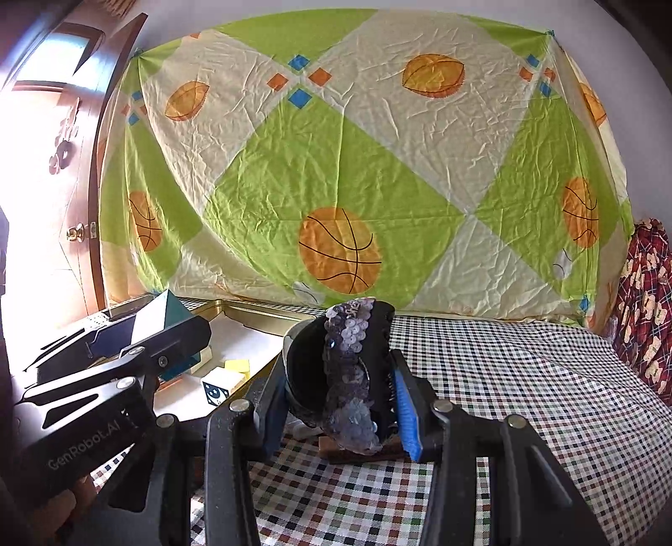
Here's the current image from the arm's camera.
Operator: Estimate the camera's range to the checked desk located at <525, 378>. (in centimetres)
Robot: around 27.7 cm
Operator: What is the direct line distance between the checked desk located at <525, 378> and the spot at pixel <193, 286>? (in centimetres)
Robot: around 68.7 cm
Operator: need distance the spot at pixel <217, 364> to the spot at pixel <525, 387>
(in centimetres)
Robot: around 41.0 cm
